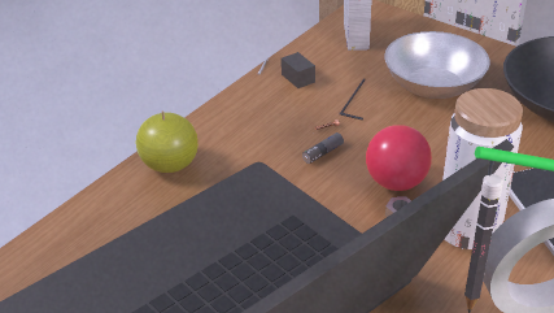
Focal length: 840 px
Check whether the distance from the camera to the box located at <357, 7> exceeds 40 cm. (Y/N)
Answer:
Y
Estimate the real-world distance between the battery located at <322, 148> and the box located at <357, 7>. Roughly is fine. Reply in plain English.
Answer:
The box located at <357, 7> lies at a distance from the battery located at <322, 148> of about 23 cm.
The spot at pixel <64, 270> closer than the spot at pixel <371, 116>? (Y/N)
Answer:
Y
Which of the spot at pixel <77, 178> and the battery located at <322, 148> is at the front, depth-wise? Reply in plain English.
Answer:
Of the spot at pixel <77, 178> and the battery located at <322, 148>, the camera is closer to the battery located at <322, 148>.
how far is the spot at pixel <510, 203> from the spot at pixel <371, 116> in real life
Roughly is fine. Reply in plain English.
Answer:
A straight line from the spot at pixel <371, 116> to the spot at pixel <510, 203> would be 20 cm long.
